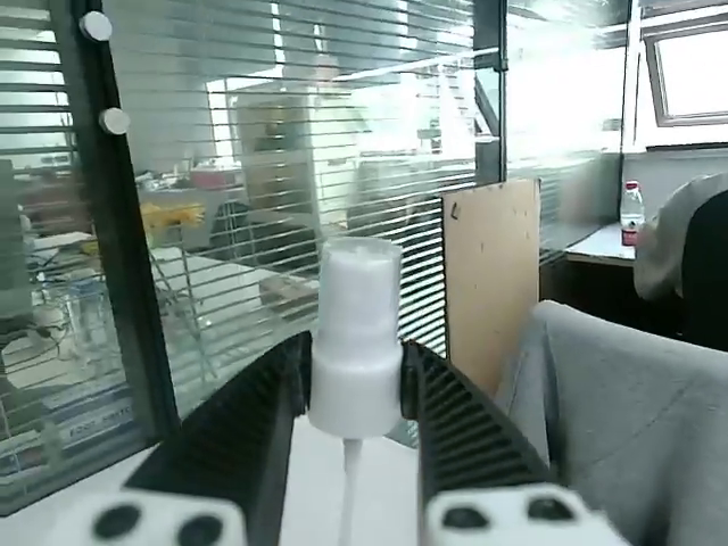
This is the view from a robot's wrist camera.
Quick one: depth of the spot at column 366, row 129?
about 40.0 inches

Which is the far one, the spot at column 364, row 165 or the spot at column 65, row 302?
the spot at column 364, row 165

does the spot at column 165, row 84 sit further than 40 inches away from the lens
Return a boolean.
false

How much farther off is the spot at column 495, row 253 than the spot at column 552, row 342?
about 31.9 inches

